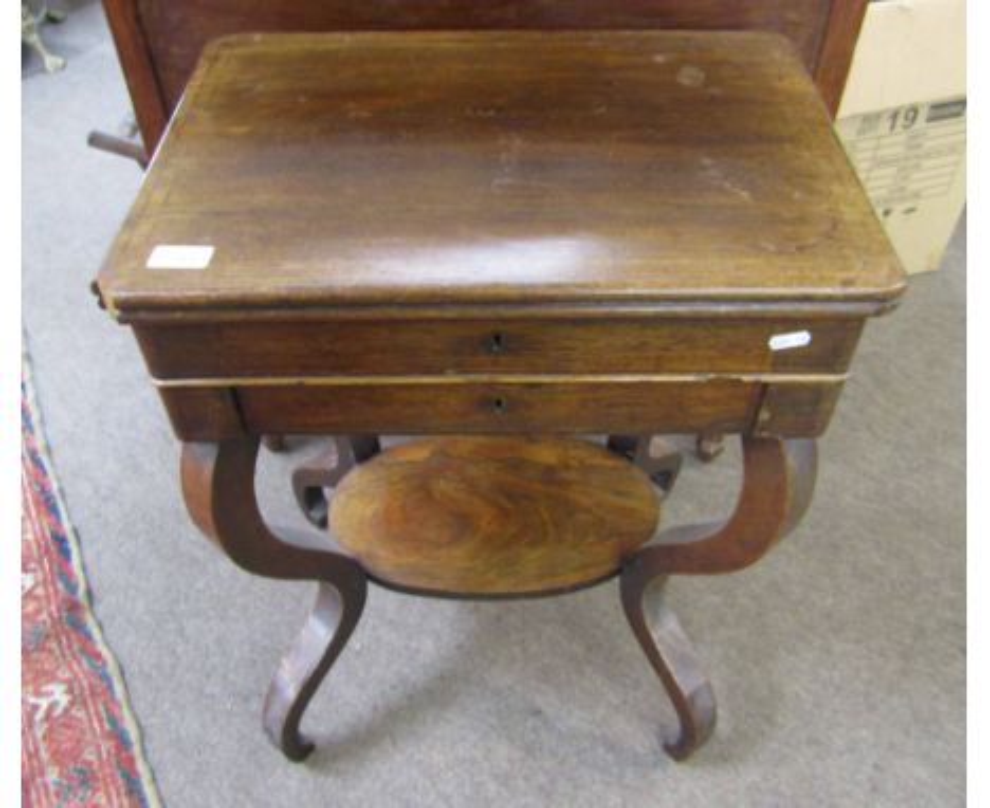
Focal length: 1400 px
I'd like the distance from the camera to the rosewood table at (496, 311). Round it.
about 93 centimetres
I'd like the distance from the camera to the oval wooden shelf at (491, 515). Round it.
about 131 centimetres
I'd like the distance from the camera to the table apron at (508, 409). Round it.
about 100 centimetres
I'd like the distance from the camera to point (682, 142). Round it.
about 104 centimetres
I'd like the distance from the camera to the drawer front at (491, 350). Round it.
about 96 centimetres
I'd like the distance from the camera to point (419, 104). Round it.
about 109 centimetres
